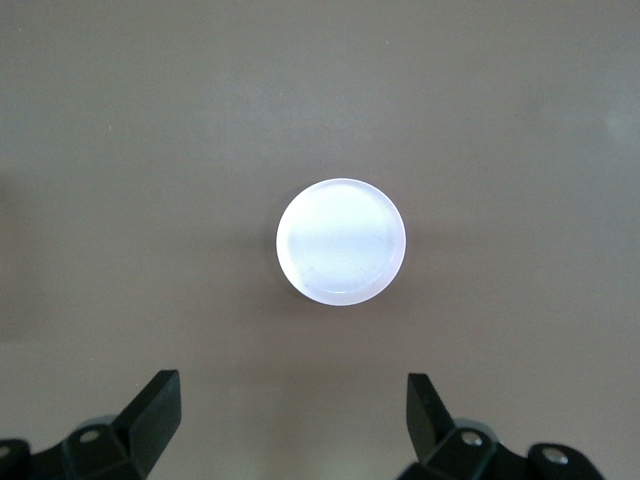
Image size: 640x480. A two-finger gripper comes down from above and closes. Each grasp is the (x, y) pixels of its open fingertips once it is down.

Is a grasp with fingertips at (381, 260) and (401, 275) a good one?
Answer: Yes

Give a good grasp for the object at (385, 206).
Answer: [[382, 225], [406, 215]]

